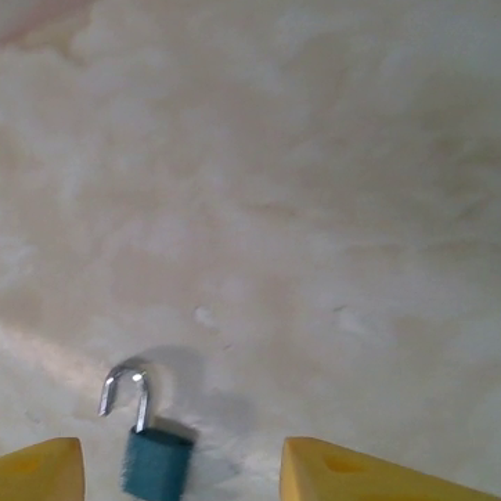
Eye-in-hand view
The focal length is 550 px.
Does the padlock located at (151, 458) lie left or right of the jaws? Use a full sentence.
Answer: From the hand's current position, the padlock located at (151, 458) is to the left.
How far should I advance the hand so its fingertips are level with the padlock located at (151, 458), in cm? Use a full sentence.
Answer: Moving straight along its axis, the tool tip reaches the level of the padlock located at (151, 458) after 8.4 cm.
